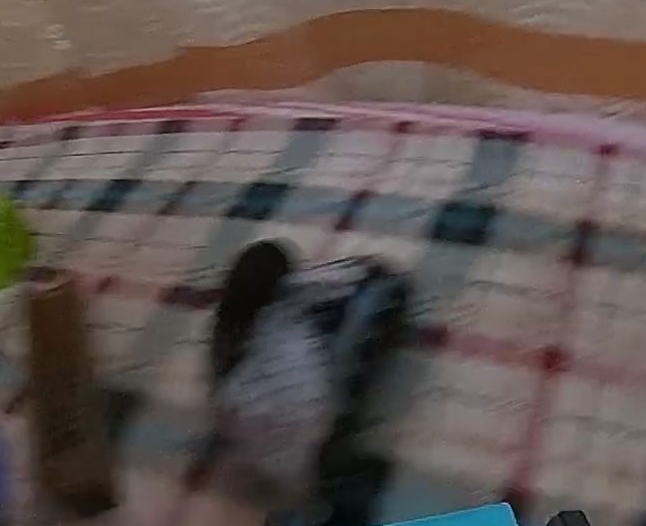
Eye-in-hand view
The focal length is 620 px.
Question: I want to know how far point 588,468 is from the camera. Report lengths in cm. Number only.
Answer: 13.7

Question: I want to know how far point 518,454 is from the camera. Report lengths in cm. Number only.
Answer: 14.5

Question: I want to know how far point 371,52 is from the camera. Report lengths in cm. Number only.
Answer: 30.7

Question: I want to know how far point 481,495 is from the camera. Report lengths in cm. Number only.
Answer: 13.9

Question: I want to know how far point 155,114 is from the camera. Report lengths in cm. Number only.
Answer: 33.4

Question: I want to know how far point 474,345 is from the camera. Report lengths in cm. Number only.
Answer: 17.4

